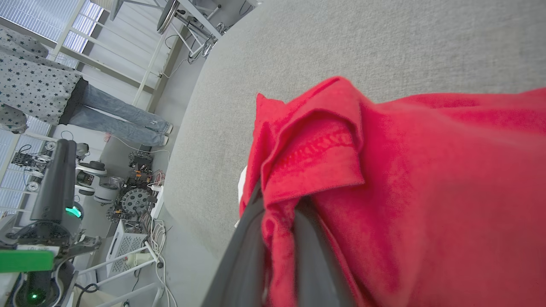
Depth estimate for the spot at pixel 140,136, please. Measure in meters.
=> 2.141 meters
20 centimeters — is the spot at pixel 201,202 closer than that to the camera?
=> No
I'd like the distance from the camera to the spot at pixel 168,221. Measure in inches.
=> 66.4 inches
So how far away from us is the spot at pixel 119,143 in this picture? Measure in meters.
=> 2.451 meters
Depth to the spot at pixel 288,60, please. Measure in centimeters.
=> 26.3 centimeters
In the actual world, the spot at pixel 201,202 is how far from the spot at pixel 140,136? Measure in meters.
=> 2.191 meters
